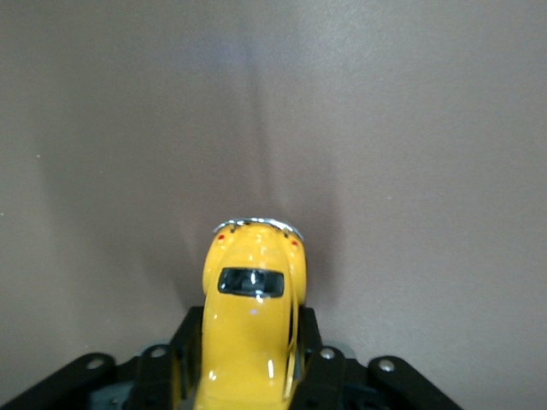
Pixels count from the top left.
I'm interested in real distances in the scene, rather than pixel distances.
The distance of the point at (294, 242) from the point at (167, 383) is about 0.07 meters.
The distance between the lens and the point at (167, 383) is 0.09 meters.
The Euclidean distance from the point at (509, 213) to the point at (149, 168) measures 0.16 meters.
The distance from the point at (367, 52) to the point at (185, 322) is 0.14 meters.
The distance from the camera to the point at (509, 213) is 0.14 meters.
